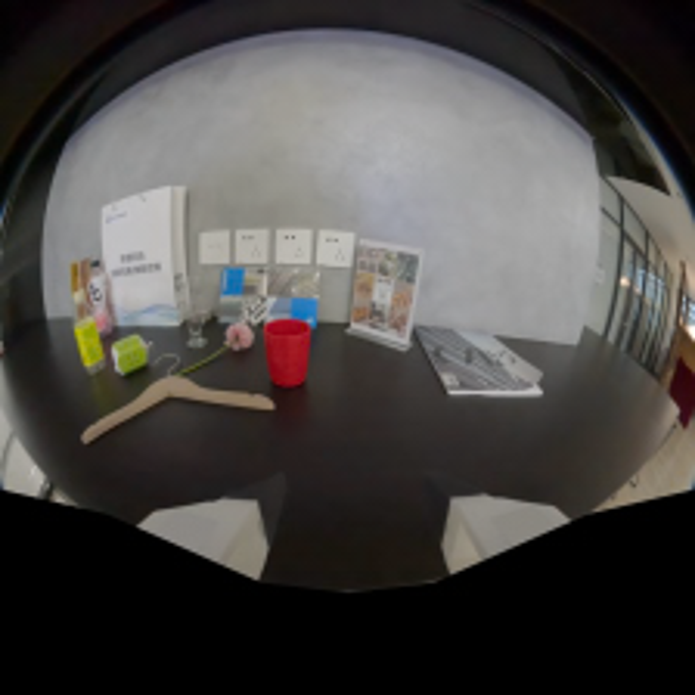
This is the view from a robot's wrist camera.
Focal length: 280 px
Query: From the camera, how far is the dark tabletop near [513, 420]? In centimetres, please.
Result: I'd estimate 36.8 cm.
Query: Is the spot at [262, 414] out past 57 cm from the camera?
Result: no
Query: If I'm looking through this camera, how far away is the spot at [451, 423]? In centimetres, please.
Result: I'd say 36.3 cm.
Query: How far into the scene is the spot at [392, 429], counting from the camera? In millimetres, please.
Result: I'd say 346 mm.
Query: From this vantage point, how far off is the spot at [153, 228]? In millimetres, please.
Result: Looks like 454 mm.
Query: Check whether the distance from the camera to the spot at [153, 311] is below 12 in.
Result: no
